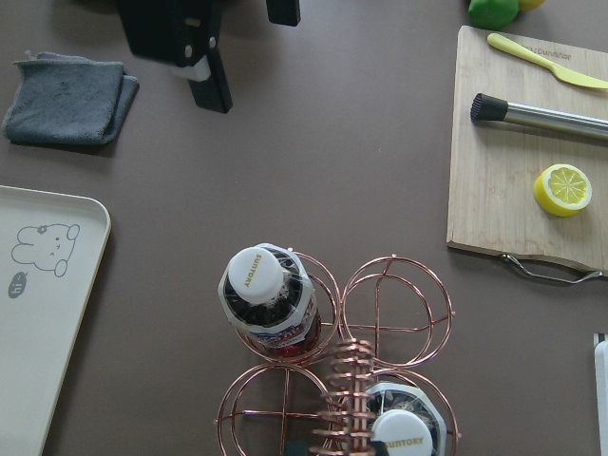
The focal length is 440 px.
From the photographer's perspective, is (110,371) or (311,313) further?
(110,371)

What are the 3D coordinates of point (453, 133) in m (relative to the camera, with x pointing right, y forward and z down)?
(0.187, 0.555, -0.122)

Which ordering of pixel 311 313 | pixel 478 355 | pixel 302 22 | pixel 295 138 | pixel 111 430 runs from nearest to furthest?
pixel 311 313 → pixel 111 430 → pixel 478 355 → pixel 295 138 → pixel 302 22

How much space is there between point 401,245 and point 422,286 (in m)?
0.05

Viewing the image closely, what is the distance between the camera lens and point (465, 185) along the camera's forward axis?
0.52m

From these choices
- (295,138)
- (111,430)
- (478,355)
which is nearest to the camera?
(111,430)

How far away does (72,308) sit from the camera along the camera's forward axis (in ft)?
1.48

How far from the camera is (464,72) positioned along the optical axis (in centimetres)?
59.0

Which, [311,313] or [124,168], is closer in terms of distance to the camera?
[311,313]

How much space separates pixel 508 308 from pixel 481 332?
0.04m

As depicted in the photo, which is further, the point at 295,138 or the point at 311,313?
the point at 295,138

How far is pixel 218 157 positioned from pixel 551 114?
1.337ft

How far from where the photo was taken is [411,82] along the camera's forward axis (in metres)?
0.59

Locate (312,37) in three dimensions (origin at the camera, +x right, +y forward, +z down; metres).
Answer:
(0.010, 0.607, -0.265)

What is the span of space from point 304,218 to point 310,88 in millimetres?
185

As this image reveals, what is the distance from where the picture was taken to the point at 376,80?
0.59 metres

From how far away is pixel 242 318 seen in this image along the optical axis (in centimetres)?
29.4

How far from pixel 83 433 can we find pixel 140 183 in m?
0.26

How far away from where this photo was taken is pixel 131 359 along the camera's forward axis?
1.438 feet

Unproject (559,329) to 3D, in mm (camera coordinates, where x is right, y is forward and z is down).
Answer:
(277, 480, 107)

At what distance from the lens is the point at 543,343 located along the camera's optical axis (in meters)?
0.47

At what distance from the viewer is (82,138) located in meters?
0.51

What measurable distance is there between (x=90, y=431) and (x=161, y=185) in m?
0.26
